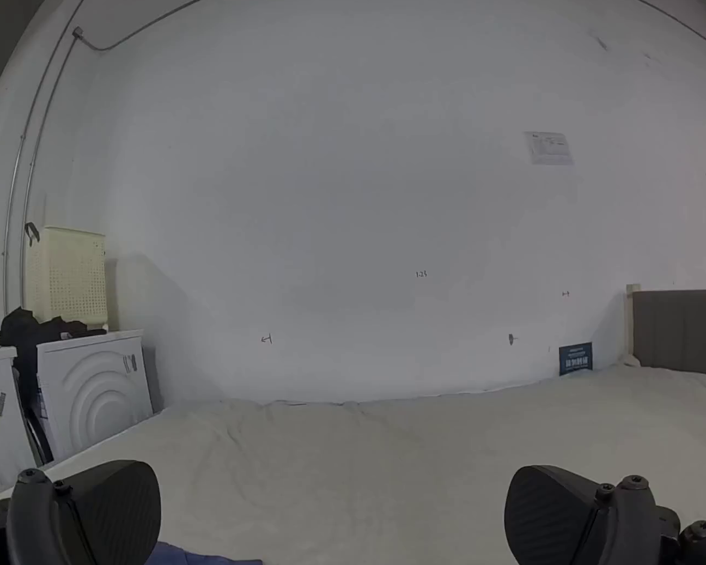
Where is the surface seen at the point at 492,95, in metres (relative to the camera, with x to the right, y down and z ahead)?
(0.643, -0.875, 1.188)

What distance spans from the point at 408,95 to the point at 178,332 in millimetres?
1508

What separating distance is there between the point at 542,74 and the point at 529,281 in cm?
108.3

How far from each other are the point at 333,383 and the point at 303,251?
54.3cm

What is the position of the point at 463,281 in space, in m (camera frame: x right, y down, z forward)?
(0.429, -0.009, 1.157)

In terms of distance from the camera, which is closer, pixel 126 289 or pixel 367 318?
pixel 367 318

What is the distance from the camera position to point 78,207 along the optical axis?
144.2 centimetres

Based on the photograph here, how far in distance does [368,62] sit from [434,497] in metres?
1.64

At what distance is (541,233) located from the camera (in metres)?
1.13

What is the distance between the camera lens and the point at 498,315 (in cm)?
113.2

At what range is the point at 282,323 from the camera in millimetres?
1226

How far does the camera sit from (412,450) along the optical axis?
0.65m

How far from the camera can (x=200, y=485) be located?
510 millimetres

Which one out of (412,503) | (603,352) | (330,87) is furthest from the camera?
(330,87)

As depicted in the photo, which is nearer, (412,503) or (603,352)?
(412,503)

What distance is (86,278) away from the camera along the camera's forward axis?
1107 mm

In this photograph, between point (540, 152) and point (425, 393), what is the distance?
3.778 feet

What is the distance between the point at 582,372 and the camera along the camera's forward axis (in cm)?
101.3

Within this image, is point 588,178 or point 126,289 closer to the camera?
point 588,178

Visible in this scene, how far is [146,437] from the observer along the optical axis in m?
0.74

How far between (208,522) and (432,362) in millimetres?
947

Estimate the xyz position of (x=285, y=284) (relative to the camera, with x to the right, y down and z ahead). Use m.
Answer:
(-0.271, 0.005, 1.235)

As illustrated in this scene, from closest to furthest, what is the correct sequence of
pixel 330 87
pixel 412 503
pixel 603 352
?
pixel 412 503
pixel 603 352
pixel 330 87
